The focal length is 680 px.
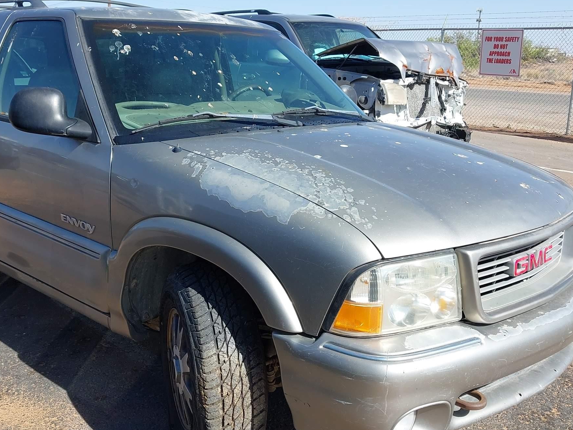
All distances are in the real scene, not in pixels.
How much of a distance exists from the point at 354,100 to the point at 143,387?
5255 millimetres

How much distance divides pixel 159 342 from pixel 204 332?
87 cm

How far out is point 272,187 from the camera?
8.28 feet

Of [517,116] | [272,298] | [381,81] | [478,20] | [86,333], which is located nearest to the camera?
[272,298]

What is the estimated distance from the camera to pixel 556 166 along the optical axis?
10357 mm

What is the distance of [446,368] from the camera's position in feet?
7.50

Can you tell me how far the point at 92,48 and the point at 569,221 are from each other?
230 centimetres

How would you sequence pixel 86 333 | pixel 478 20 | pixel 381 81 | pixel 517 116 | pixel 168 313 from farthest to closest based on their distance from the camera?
1. pixel 478 20
2. pixel 517 116
3. pixel 381 81
4. pixel 86 333
5. pixel 168 313

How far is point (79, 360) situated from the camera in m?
3.70

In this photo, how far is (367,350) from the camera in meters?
2.24

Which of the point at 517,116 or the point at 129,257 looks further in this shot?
the point at 517,116

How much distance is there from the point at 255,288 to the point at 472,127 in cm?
1484

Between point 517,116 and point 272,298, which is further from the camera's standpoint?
point 517,116

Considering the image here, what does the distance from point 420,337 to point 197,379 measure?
2.70 ft

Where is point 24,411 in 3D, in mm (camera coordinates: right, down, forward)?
(-1250, 939, 3160)

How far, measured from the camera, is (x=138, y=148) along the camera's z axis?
292 cm

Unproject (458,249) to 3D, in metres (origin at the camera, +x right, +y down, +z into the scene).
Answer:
(0.60, 0.12, 2.40)

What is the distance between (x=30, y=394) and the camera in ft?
10.9

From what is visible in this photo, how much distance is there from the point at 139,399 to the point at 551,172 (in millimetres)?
8057

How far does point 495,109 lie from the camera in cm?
2070

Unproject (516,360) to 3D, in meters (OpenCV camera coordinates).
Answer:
(0.83, 0.53, 2.50)

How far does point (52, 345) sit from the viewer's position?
387 cm

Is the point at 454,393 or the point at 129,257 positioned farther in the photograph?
the point at 129,257
